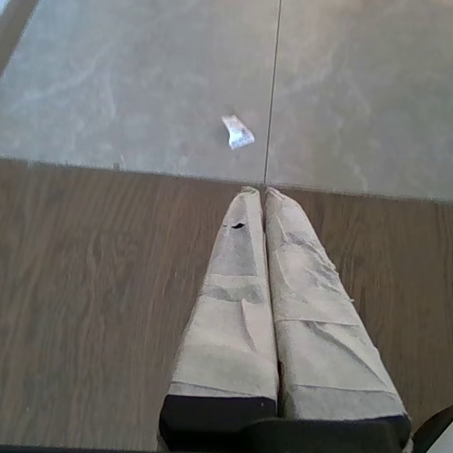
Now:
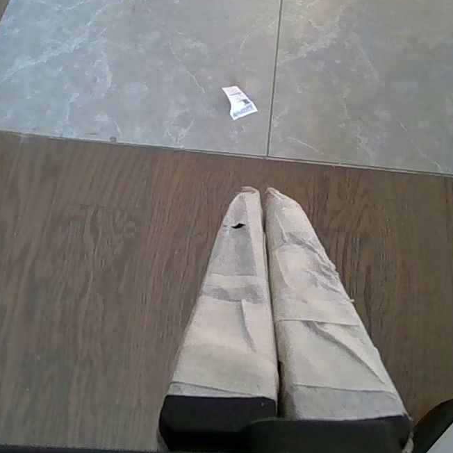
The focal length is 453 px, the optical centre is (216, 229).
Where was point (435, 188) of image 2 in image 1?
[426, 213]
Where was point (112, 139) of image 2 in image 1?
[116, 165]
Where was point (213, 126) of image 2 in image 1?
[212, 154]
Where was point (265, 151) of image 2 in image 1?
[262, 178]
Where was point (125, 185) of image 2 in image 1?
[127, 210]
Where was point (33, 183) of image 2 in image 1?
[38, 207]
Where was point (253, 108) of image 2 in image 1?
[250, 138]
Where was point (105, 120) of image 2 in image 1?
[109, 148]
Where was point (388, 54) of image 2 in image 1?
[378, 88]
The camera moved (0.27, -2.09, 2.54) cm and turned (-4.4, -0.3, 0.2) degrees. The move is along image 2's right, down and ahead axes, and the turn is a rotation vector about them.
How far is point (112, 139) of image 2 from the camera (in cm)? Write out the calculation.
In image 1: (116, 165)
Lens distortion: small
Corrected for the turn = (116, 165) rotated by (4.4, 0.3, -0.2) degrees = (117, 130)
Parallax in y = 130 − 139 = -9 px, too small to triangulate
Estimated depth ≈ 86.6 cm
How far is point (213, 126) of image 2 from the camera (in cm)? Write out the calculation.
In image 1: (212, 154)
Lens distortion: small
Corrected for the turn = (212, 154) rotated by (4.4, 0.3, -0.2) degrees = (214, 118)
Parallax in y = 118 − 126 = -8 px, too small to triangulate
Estimated depth ≈ 87.5 cm
